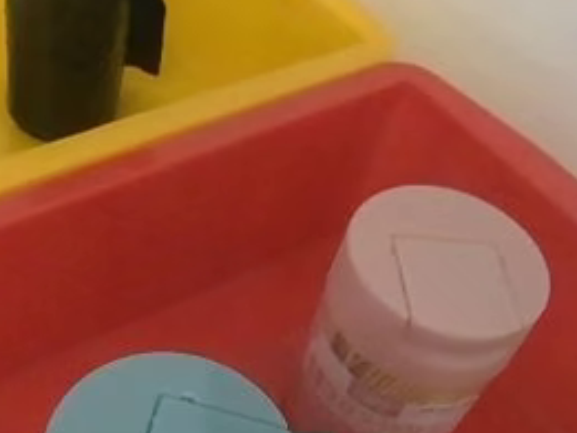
Which object has the greater depth, point (189,409) or point (571,339)? point (571,339)
Point (202,151) or point (257,341), which one's closer? point (202,151)
Distance from camera to point (9,431): does it exceed 9.8 centimeters? yes
Estimate how far from the lens point (575,135) is. Round it. 33 centimeters
